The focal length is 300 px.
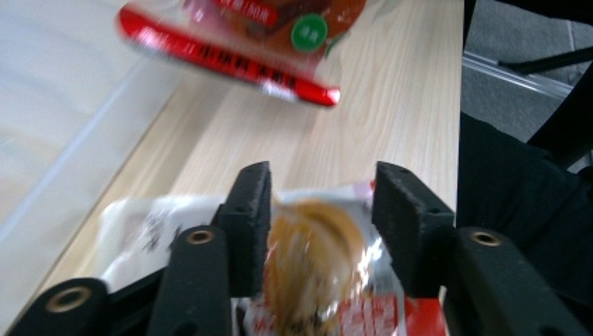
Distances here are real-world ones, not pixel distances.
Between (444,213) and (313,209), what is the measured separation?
93 mm

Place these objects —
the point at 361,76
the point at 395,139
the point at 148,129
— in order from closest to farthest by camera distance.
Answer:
the point at 148,129
the point at 395,139
the point at 361,76

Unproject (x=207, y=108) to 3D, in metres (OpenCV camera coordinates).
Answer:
(-0.056, -0.038, 0.195)

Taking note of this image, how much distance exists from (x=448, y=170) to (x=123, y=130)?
7.94 inches

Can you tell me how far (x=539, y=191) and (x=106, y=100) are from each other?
0.355 meters

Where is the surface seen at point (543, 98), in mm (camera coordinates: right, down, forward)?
(909, -251, 1098)

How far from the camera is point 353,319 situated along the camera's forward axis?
13.5 centimetres

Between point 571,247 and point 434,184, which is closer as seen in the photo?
point 434,184

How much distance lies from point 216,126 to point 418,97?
0.482ft

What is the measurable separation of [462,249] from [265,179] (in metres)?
0.056

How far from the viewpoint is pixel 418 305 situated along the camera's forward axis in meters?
0.142

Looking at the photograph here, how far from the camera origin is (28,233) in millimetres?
137

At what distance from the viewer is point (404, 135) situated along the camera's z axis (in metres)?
0.205

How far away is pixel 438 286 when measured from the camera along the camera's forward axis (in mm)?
76

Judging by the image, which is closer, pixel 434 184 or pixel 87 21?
pixel 434 184

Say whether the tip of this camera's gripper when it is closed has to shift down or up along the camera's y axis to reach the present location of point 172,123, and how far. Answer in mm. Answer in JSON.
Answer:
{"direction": "up", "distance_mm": 33}

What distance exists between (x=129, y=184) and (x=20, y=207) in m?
0.048

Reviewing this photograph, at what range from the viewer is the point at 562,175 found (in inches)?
11.62

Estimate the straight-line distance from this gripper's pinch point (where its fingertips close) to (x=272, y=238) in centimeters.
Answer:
4.8

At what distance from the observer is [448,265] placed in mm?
73

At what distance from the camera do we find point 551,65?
3.519 ft

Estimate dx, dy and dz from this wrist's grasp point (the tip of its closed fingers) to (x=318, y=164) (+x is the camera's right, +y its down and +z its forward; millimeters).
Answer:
(4, -8, 74)

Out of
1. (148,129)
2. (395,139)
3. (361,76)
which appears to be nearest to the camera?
(148,129)

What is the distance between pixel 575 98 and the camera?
1.058 ft

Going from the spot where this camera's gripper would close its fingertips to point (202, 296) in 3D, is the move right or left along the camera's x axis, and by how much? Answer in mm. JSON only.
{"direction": "left", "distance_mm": 27}

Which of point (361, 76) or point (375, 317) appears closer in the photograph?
point (375, 317)

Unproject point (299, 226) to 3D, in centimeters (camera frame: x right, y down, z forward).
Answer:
(0.2, 2.9, 15.0)
